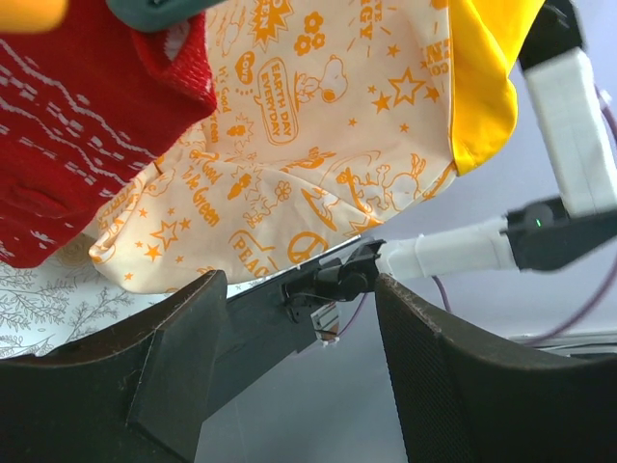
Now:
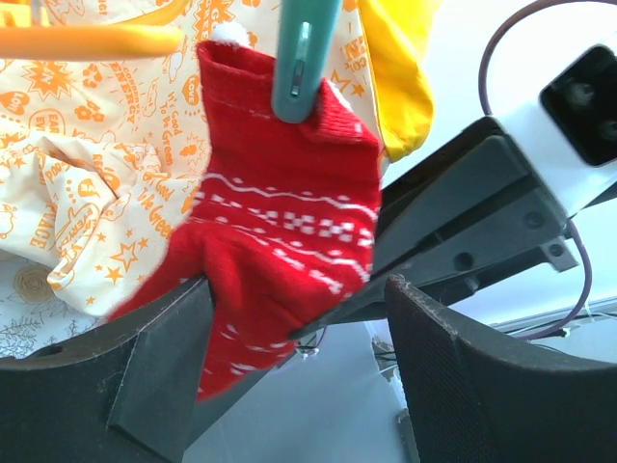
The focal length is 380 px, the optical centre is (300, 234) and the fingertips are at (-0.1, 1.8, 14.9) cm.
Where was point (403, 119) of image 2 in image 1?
[478, 132]
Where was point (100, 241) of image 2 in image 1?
[142, 217]
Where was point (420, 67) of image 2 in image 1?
[509, 79]
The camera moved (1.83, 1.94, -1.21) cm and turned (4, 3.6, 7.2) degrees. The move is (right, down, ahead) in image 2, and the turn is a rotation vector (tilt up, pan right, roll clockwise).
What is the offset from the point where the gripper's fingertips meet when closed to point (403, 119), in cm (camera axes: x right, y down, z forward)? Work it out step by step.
Same point in image 1: (478, 132)
Lens distortion: small
Corrected for the turn = (478, 132) rotated by (-4, -3.6, -7.2) degrees = (435, 143)
Parallax in x = 435 − 403 = 32 px
Pixels from centre = 435 − 300 = 135 px
Depth = (focal length × move right − pixels from centre × move ahead) ÷ parallax = (380 × 1.83 − 135 × (-1.21)) ÷ 32 = (695.4 − (-163.35)) ÷ 32 = 858.75 ÷ 32 = 26.8 cm
Right of the camera = (x − centre x) × depth ÷ focal length = (403 − 300) × 26.8 ÷ 380 = 7.3 cm
Down from the camera = (y − centre y) × depth ÷ focal length = (119 − 234) × 26.8 ÷ 380 = -8.1 cm
Offset = (right, down, depth) − fingertips = (7.3, -8.1, 26.8) − (-0.1, 1.8, 14.9) = (7.4, -9.9, 11.9) cm
Is that point where the fingertips would close? no
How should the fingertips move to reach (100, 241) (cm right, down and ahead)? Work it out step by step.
Same point in image 1: (142, 217)
Lens distortion: small
Corrected for the turn = (142, 217) rotated by (-4, -3.6, -7.2) degrees = (114, 265)
Parallax in y = 265 − 241 = 24 px
Pixels from centre = 265 − 234 = 31 px
Depth = (focal length × move down − pixels from centre × move ahead) ÷ parallax = (380 × 1.94 − 31 × (-1.21)) ÷ 24 = (737.2 − (-37.51)) ÷ 24 = 774.71 ÷ 24 = 32.3 cm
Right of the camera ≈ -17.3 cm
Down from the camera ≈ 0.6 cm
Offset = (right, down, depth) − fingertips = (-17.3, 0.6, 32.3) − (-0.1, 1.8, 14.9) = (-17.2, -1.2, 17.4) cm
Is that point where the fingertips would close? no
